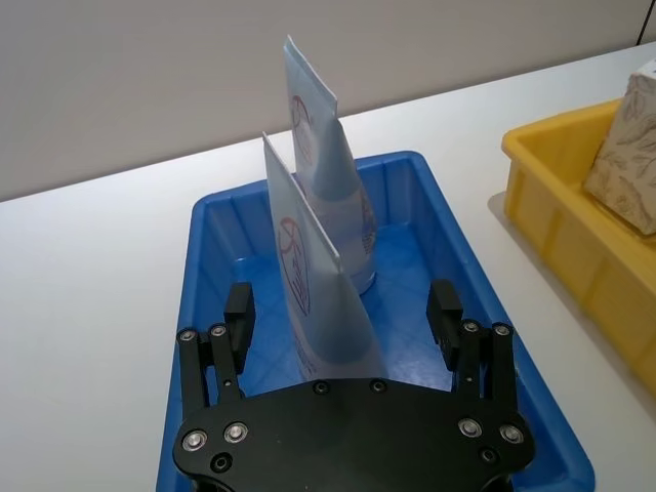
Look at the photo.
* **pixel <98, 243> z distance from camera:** 0.392 m
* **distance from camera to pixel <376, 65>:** 0.451 m
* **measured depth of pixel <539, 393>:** 0.182 m
